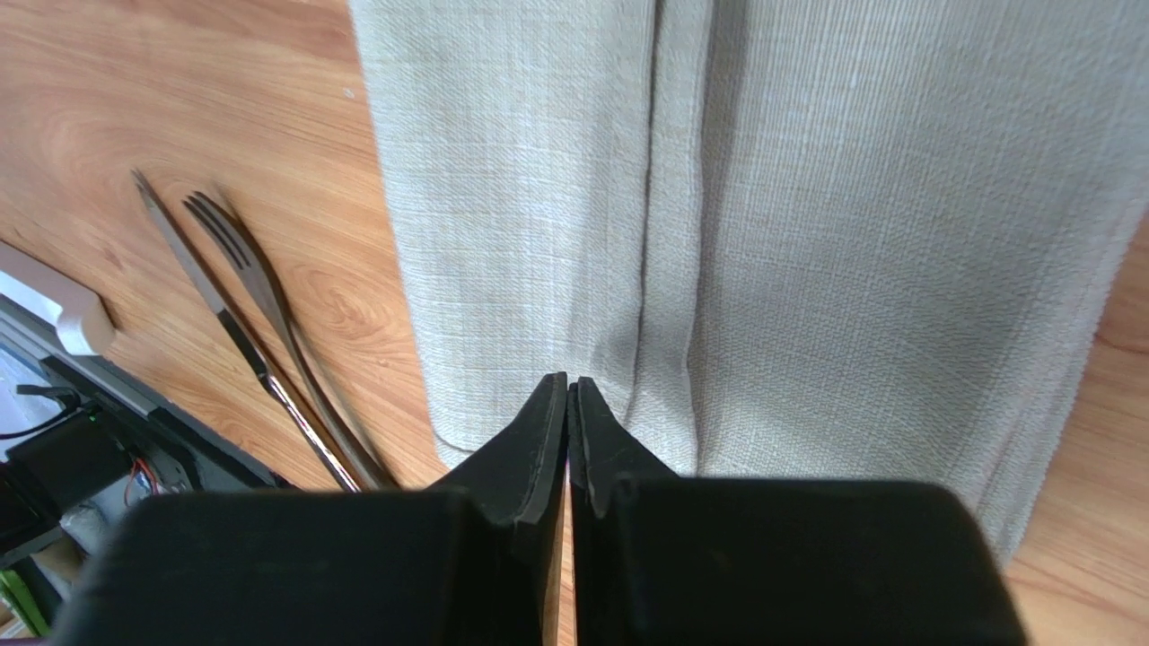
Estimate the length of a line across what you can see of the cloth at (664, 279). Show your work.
Real size ~ 15.5 cm
Endpoints: (403, 279), (1111, 279)
Size in the image = 1111 - 403 = 708 px
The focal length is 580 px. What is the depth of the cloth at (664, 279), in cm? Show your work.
Distance = focal length * real size / size in the image = 580 * 15.5 / 708 = 12.7 cm
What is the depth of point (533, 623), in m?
0.068
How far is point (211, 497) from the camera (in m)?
0.034
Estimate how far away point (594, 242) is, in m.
0.143
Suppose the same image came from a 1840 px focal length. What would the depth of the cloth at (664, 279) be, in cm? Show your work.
Distance = focal length * real size / size in the image = 1840 * 15.5 / 708 = 40.3 cm
